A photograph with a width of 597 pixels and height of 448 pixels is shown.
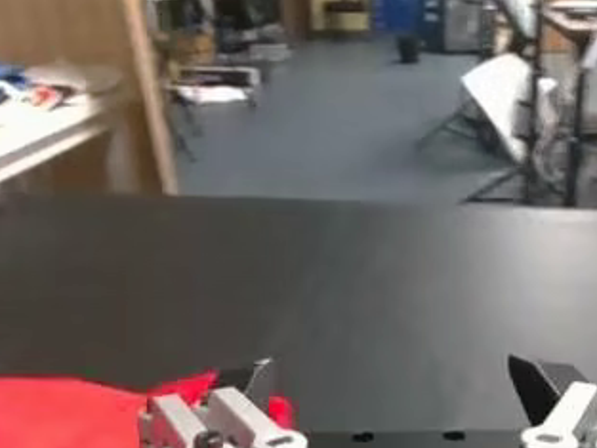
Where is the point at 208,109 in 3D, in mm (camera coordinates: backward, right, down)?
(-4555, -624, -811)

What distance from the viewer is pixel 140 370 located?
390 mm

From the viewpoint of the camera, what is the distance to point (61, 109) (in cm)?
109.4

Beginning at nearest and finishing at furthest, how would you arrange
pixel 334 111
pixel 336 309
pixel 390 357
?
pixel 390 357, pixel 336 309, pixel 334 111

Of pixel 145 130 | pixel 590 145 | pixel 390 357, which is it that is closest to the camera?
pixel 390 357

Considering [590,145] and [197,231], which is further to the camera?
[590,145]

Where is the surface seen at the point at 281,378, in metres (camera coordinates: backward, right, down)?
(-0.369, -0.009, 0.090)

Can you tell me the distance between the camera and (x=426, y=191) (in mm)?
2806

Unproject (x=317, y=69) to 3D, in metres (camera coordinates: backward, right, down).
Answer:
(-5.669, 0.183, -1.387)

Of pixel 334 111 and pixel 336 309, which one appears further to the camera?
pixel 334 111

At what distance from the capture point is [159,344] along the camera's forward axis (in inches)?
16.28

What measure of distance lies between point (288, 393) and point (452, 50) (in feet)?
19.904

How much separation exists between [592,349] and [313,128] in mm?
3617

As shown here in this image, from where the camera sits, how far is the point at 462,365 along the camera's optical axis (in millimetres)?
362

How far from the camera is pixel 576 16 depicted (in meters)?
2.149

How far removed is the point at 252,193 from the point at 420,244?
2504 mm

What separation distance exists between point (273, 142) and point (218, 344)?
3.358 metres

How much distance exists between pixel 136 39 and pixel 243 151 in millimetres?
2567

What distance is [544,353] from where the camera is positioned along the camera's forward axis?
0.362m

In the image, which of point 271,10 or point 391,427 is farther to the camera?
point 271,10

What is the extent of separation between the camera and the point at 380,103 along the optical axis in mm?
4411

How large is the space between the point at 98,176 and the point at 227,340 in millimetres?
978

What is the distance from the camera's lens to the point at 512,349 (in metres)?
0.370
